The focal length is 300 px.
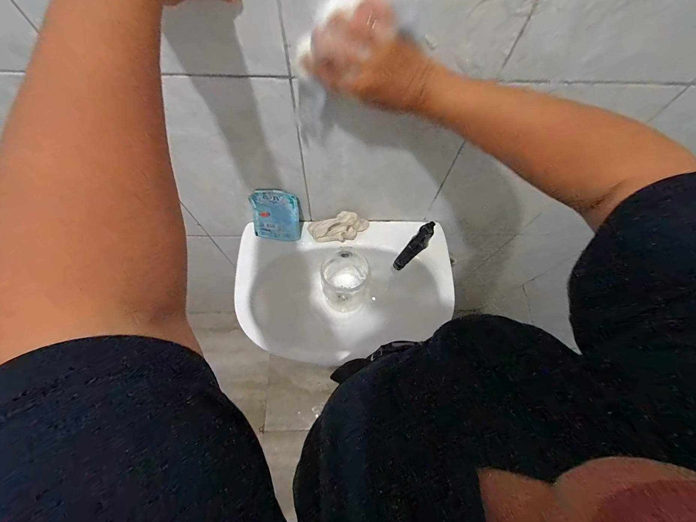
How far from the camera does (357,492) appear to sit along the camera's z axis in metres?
0.26

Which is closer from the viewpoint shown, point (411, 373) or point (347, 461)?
point (347, 461)

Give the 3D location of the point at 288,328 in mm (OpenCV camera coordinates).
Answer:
(-122, 138, 608)

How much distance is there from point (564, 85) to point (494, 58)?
0.11 metres

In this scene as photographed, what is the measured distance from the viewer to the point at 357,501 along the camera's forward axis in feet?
0.82

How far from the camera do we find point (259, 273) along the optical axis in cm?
60.9

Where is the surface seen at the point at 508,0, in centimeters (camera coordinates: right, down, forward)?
(15.1, -24.6, 28.1)

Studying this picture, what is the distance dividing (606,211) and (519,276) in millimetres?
735

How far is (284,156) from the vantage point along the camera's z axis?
0.47m

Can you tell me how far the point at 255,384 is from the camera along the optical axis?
1233 mm

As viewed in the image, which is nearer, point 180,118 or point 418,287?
point 180,118

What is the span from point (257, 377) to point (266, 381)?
45mm

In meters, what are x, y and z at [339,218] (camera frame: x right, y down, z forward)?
(-0.017, -0.086, 0.593)

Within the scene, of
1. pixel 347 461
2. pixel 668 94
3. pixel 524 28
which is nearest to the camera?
pixel 347 461

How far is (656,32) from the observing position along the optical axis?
0.31 m

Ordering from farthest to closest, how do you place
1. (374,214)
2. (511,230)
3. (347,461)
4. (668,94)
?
(511,230) > (374,214) > (668,94) > (347,461)

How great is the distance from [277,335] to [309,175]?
1.027ft

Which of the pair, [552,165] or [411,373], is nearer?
[552,165]

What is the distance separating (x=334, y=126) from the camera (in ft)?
1.34

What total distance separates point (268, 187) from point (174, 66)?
22.4cm

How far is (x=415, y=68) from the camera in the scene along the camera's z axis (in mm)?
303

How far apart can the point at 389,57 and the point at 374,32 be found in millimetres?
26

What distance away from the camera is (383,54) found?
0.29m
